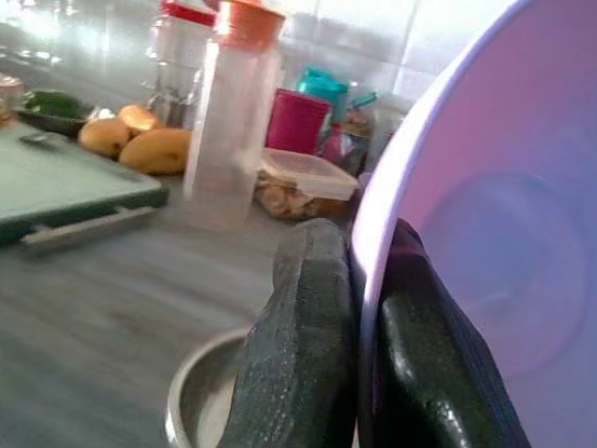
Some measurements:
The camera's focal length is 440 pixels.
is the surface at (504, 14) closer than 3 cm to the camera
No
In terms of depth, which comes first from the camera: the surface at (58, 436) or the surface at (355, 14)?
The surface at (58, 436)
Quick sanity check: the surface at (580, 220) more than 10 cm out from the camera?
Yes
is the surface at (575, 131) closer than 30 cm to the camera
Yes
